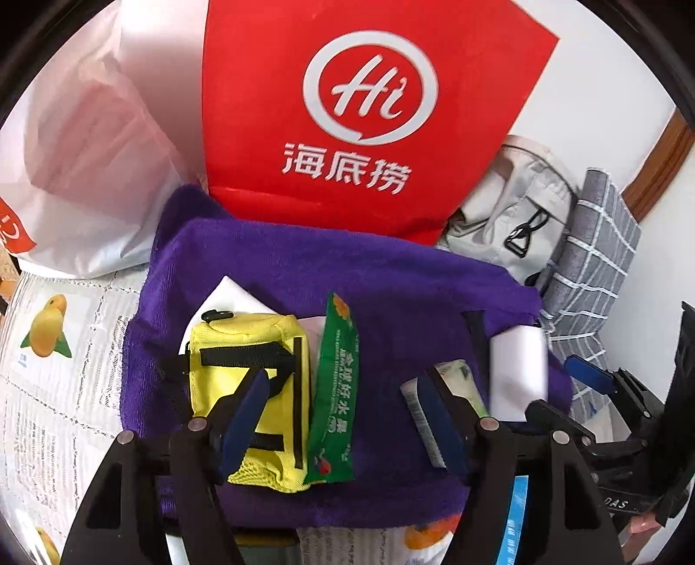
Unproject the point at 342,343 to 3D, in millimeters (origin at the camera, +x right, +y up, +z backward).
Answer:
(-1, -27, -173)

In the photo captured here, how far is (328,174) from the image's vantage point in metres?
0.187

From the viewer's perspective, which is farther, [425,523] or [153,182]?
[153,182]

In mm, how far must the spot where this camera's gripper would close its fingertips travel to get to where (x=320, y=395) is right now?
29

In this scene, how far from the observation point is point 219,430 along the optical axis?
0.229ft

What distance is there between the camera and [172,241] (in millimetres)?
176

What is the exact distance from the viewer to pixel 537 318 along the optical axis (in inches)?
9.28

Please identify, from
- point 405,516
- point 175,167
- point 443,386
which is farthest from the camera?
point 175,167

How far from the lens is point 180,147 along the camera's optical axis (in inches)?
6.77

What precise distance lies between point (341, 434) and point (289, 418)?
0.043m

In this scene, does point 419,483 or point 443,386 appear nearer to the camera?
point 443,386

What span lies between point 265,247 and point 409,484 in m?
0.205

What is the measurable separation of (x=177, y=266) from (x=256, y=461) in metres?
0.141

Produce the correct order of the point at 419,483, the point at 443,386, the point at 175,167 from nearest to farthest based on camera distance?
1. the point at 443,386
2. the point at 419,483
3. the point at 175,167

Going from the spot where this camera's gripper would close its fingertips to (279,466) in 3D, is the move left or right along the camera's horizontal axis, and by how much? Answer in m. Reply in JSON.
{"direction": "left", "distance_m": 0.035}

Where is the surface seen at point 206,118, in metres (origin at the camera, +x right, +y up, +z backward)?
(-0.097, 0.129, -0.137)

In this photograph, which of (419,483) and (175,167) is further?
(175,167)

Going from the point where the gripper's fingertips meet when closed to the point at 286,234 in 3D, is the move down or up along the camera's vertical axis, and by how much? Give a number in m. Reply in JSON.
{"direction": "up", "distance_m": 0.089}

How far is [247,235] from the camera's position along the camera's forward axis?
19.8 centimetres

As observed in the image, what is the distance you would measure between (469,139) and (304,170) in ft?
0.421

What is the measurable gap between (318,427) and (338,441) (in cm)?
2.7

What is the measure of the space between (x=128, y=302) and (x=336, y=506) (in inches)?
8.63

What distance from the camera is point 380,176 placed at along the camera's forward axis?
0.188 meters

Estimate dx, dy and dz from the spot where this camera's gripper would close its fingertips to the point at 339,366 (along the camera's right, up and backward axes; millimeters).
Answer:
(-2, -6, -34)

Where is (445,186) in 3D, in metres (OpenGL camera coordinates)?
(0.085, 0.096, -0.196)

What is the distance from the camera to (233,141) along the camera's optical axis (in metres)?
0.156

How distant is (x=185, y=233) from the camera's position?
180mm
